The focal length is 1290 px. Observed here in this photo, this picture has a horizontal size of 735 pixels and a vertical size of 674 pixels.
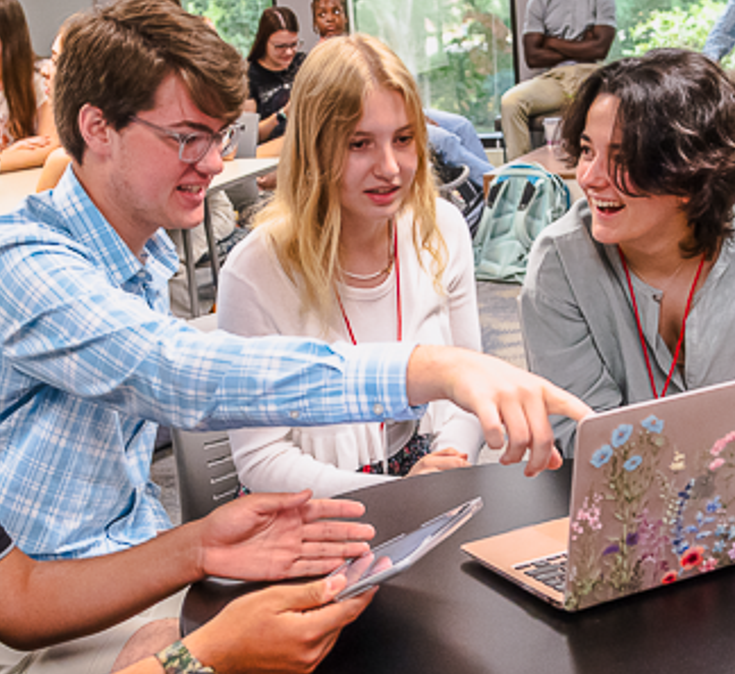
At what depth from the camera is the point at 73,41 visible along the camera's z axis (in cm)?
189

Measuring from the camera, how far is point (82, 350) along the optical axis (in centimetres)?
163

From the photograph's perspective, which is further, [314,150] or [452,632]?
[314,150]

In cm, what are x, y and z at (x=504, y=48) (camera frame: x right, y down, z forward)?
(93, -194, 872)

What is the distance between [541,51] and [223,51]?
21.3 ft

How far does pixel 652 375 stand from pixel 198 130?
0.80 metres

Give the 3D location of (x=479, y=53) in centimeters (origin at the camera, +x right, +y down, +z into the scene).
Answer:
(77, -193, 880)

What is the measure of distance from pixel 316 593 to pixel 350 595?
0.04m

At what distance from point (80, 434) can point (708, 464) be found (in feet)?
2.99

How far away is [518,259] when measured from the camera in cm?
593

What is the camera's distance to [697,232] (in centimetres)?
202

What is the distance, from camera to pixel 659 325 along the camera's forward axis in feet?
6.67

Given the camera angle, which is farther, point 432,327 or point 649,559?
point 432,327

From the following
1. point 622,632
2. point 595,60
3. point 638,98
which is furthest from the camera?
point 595,60

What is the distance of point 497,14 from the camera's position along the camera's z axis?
28.5 feet

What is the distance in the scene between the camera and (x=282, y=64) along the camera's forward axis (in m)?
7.16

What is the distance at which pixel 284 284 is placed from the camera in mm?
2196

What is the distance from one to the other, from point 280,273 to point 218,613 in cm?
94

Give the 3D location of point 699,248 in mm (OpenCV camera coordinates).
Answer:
(525, -139, 2029)

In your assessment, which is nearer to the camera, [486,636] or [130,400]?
[486,636]

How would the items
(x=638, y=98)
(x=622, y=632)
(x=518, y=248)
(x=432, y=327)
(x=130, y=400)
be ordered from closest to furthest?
(x=622, y=632), (x=130, y=400), (x=638, y=98), (x=432, y=327), (x=518, y=248)

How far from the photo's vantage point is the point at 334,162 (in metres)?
2.19

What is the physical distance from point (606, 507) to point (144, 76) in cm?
96
